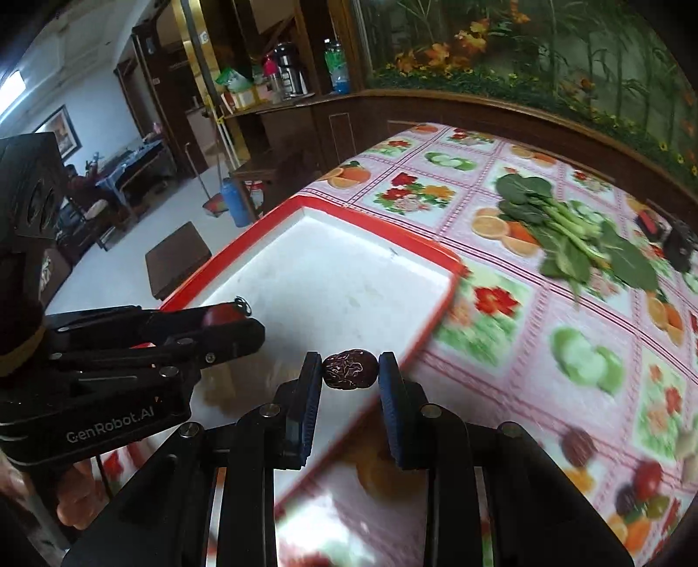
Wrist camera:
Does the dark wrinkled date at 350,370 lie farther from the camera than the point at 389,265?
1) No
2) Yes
1
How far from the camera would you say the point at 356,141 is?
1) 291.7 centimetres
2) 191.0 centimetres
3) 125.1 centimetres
3
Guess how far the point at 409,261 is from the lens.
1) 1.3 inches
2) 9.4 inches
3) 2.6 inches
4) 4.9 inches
2
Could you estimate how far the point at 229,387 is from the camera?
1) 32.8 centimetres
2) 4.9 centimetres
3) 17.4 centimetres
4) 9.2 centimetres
3
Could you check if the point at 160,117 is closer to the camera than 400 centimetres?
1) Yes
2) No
1
